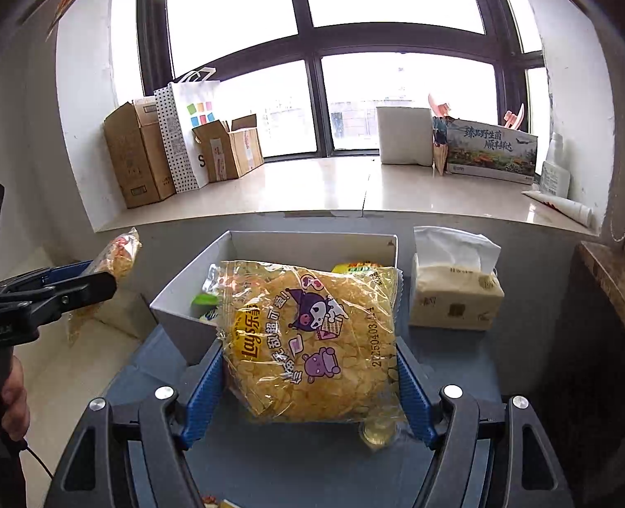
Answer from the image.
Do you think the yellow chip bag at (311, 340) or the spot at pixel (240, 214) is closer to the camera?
Closer: the yellow chip bag at (311, 340)

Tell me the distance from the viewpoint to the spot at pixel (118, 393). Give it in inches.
I'd estimate 10.9 inches.

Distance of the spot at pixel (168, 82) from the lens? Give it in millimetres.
The spot at pixel (168, 82) sits about 861 millimetres away.

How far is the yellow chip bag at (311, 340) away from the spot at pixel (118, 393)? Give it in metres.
Approximately 0.408 metres.

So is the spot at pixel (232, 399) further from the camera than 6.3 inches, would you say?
Yes

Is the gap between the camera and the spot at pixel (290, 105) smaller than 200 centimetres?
Yes

